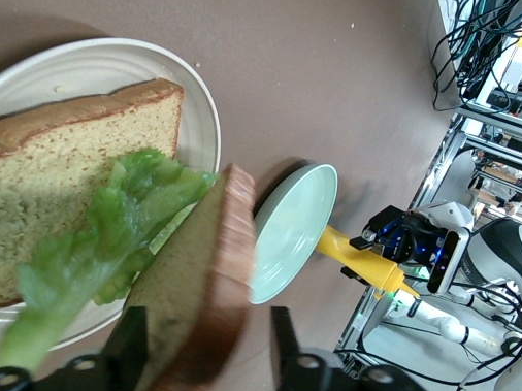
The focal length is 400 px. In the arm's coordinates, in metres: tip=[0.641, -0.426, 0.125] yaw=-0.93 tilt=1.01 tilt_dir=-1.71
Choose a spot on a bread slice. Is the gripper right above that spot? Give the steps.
Bread slice: pixel (13, 186)
Where the gripper would land: (168, 293)
Offset right in the image ≈ -0.019 m
Offset up in the image ≈ 0.033 m
Image right, in the arm's axes = (cos(yaw), sin(yaw)) = (cos(-0.93), sin(-0.93)) = (0.598, -0.802)
Image up, in the arm's axes = (-sin(yaw), cos(yaw)) = (0.802, 0.598)
Move = offset right × image right + offset up × image up = -0.019 × (0.598, -0.802) + 0.033 × (0.802, 0.598) = (0.015, 0.035) m
New position = tip + move = (0.641, -0.426) + (0.015, 0.035) = (0.656, -0.391) m
Length of the move = √(0.015² + 0.035²) = 0.038 m
Lined up (within 0.02 m)? 0.038 ≥ 0.02, so no
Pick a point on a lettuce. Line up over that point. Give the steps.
Lettuce: pixel (93, 261)
Where the gripper would land: (168, 293)
Offset right in the image ≈ -0.008 m
Offset up in the image ≈ -0.013 m, ignoring height (the point only appears above the landing spot because of the viewpoint)
Image right, in the arm's axes = (cos(yaw), sin(yaw)) = (cos(-0.93), sin(-0.93)) = (0.598, -0.802)
Image up, in the arm's axes = (-sin(yaw), cos(yaw)) = (0.802, 0.598)
Move = offset right × image right + offset up × image up = -0.008 × (0.598, -0.802) + (-0.013) × (0.802, 0.598) = (-0.015, -0.001) m
New position = tip + move = (0.641, -0.426) + (-0.015, -0.001) = (0.626, -0.427) m
Length of the move = √((-0.015)² + (-0.001)²) = 0.015 m
Lined up to begin with (within 0.02 m)? 0.015 < 0.02, so yes
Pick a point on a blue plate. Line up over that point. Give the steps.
Blue plate: pixel (293, 217)
Where the gripper would land: (168, 293)
Offset right in the image ≈ 0.268 m
Offset up in the image ≈ -0.242 m, ignoring height (the point only appears above the landing spot because of the viewpoint)
Image right, in the arm's axes = (cos(yaw), sin(yaw)) = (cos(-0.93), sin(-0.93)) = (0.598, -0.802)
Image up, in the arm's axes = (-sin(yaw), cos(yaw)) = (0.802, 0.598)
Move = offset right × image right + offset up × image up = 0.268 × (0.598, -0.802) + (-0.242) × (0.802, 0.598) = (-0.034, -0.360) m
New position = tip + move = (0.641, -0.426) + (-0.034, -0.360) = (0.607, -0.786) m
Length of the move = √((-0.034)² + (-0.360)²) = 0.362 m
Lined up to begin with (within 0.02 m)? 0.362 ≥ 0.02, so no
